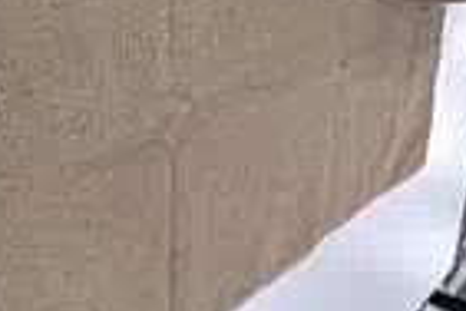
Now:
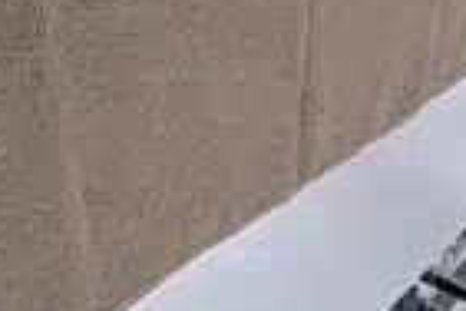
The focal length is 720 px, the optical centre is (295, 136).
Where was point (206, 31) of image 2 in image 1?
[43, 213]
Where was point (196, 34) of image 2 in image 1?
[31, 218]
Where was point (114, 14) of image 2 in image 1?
out of view
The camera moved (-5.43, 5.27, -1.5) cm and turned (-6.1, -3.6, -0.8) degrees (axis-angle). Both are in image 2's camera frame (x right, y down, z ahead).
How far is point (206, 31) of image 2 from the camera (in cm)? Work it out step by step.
Same point in image 1: (43, 213)
Lens distortion: small
With the camera's turn undone = (43, 213) rotated by (6.1, 3.6, 0.8) degrees = (93, 132)
Parallax in x = 93 - 206 = -113 px
Pixels from centre = 93 - 295 = -202 px
Depth = (focal length · move right - pixels from centre · move ahead) / parallax = (720 · (-5.43) - (-202) · (-1.5)) / (-113) = (-3909.6 - 303) / (-113) = -4212.6 / (-113) = 37.3 cm
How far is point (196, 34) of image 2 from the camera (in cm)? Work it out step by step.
Same point in image 1: (31, 218)
Lens distortion: small
With the camera's turn undone = (31, 218) rotated by (6.1, 3.6, 0.8) degrees = (82, 137)
Parallax in x = 82 - 196 = -114 px
Pixels from centre = 82 - 295 = -213 px
Depth = (focal length · move right - pixels from centre · move ahead) / parallax = (720 · (-5.43) - (-213) · (-1.5)) / (-114) = (-3909.6 - 319.5) / (-114) = -4229.1 / (-114) = 37.1 cm
